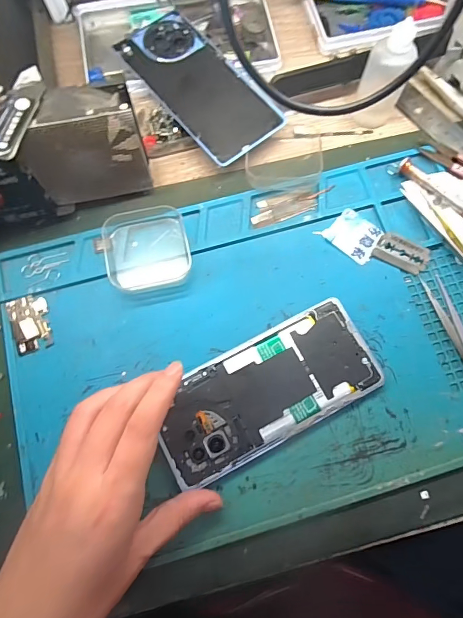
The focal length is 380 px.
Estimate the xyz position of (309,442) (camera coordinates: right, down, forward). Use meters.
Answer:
(0.055, 0.095, 0.266)

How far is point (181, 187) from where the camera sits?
0.331 metres

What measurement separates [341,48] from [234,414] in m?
0.347

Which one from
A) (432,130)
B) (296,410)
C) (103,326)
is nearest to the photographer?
(296,410)

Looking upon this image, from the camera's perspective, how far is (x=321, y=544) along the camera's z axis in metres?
0.255

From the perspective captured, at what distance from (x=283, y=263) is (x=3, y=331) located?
0.221 m

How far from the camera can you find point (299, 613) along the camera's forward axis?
0.383 meters

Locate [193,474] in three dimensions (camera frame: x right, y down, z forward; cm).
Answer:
(-2.6, 11.2, 25.6)

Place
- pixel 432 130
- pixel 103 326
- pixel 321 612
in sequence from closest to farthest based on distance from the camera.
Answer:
pixel 103 326, pixel 432 130, pixel 321 612

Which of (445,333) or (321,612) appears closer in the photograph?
(445,333)

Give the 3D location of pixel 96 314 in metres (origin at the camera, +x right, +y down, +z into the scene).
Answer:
(-0.103, 0.005, 0.294)

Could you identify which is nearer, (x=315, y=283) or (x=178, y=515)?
(x=178, y=515)

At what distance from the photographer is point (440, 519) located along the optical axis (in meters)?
0.253

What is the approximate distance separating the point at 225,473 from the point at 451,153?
0.322 meters

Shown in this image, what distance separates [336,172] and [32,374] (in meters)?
0.289

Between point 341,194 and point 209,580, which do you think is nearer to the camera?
point 209,580

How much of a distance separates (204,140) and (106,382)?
0.210 metres

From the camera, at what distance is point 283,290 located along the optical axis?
0.980 feet

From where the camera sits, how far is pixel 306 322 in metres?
0.283

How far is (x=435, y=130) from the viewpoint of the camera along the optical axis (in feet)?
1.125

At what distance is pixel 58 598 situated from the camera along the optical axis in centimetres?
18.4

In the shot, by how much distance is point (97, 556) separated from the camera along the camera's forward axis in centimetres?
19.1

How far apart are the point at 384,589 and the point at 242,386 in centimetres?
29.9
